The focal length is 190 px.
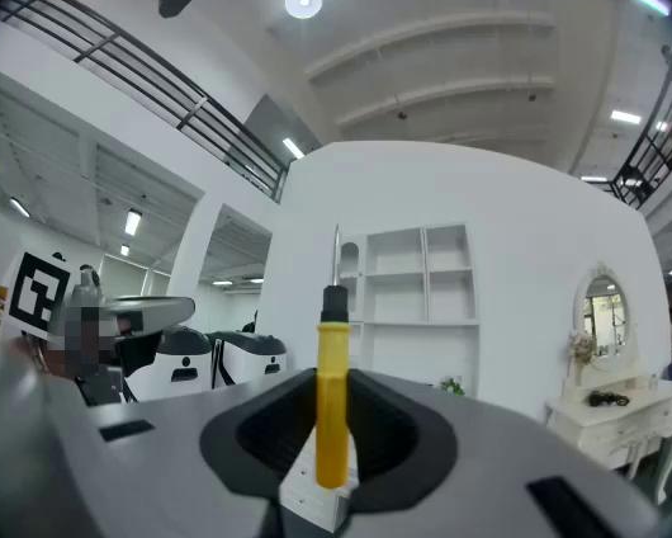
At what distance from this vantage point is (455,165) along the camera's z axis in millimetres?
1487

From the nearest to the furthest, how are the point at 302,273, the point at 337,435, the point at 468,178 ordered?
the point at 337,435
the point at 468,178
the point at 302,273

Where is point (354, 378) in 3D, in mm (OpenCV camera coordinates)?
(10, 59, 94)

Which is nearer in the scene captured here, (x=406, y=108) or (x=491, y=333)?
(x=491, y=333)

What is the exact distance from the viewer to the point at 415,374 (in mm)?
1142

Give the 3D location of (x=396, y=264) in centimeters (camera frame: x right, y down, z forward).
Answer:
(48.1, -3.7, 148.3)

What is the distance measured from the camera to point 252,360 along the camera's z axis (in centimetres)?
120.3

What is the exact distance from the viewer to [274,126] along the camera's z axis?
363.6 cm

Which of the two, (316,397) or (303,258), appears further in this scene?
(303,258)

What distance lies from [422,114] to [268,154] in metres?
4.012

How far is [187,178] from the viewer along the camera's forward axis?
59.31 inches

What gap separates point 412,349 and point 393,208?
3.899 ft

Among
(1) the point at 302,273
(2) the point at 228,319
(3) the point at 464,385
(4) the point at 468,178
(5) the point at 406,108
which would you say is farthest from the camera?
(2) the point at 228,319

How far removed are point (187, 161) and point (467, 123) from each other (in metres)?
5.727

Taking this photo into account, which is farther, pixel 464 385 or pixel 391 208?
pixel 391 208

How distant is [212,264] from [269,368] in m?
4.465

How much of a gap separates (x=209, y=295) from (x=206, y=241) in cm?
550.6

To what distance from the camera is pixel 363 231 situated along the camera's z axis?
5.676ft

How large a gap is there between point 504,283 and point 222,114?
144.02 inches

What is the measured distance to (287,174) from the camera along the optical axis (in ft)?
9.725

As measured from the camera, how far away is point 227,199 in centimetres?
190.7

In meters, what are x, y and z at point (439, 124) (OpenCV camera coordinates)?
(2.571, -3.614, 3.799)

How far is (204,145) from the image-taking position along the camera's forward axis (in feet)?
6.305
